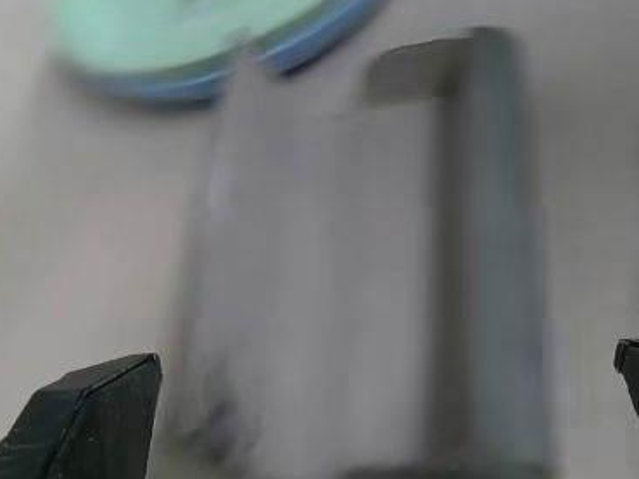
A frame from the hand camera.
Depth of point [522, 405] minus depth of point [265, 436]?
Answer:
-33 mm
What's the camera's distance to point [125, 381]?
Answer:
87 mm
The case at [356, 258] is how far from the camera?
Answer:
233 mm
